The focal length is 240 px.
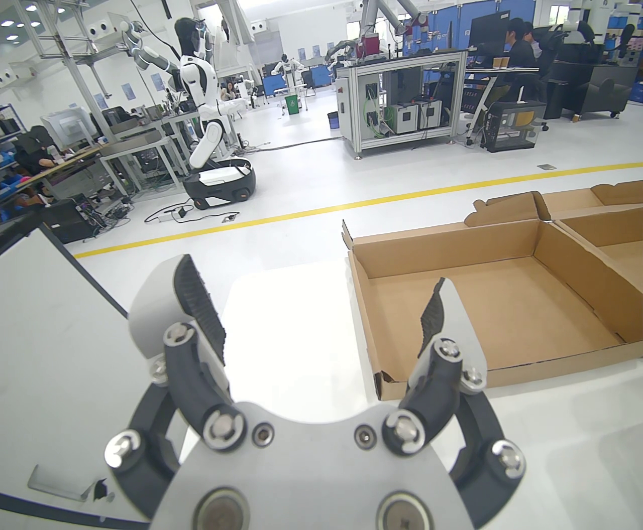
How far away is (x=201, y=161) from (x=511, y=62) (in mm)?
3336

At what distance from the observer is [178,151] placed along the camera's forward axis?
3.17 meters

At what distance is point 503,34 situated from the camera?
198.5 centimetres

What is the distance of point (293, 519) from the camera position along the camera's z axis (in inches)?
1.83

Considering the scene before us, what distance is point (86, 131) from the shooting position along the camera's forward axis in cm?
298.1

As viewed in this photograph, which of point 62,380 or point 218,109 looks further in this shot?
point 218,109

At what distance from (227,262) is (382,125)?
2454 millimetres

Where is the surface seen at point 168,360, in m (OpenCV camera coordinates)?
(-0.046, 0.029, 0.075)

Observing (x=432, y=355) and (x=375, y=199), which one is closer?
(x=432, y=355)

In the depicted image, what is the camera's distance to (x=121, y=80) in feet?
12.05

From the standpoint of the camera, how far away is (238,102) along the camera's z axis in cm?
214.3

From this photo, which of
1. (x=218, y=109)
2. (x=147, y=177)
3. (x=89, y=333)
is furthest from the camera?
(x=147, y=177)

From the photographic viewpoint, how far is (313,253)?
1.67m

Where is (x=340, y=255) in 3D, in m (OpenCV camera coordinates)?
(0.176, -0.084, 1.603)

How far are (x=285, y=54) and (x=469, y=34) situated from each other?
4320mm

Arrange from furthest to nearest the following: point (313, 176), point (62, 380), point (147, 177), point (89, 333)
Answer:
point (147, 177) > point (313, 176) > point (89, 333) > point (62, 380)

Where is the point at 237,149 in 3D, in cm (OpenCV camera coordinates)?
(-126.1, -196.9, 393.5)

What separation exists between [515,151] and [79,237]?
185.62 inches

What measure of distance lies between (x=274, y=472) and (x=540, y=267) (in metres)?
0.50

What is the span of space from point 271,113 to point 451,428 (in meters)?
7.03

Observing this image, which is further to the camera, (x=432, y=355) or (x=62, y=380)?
(x=62, y=380)

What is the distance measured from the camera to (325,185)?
8.035ft

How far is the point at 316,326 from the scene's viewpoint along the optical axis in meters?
0.38
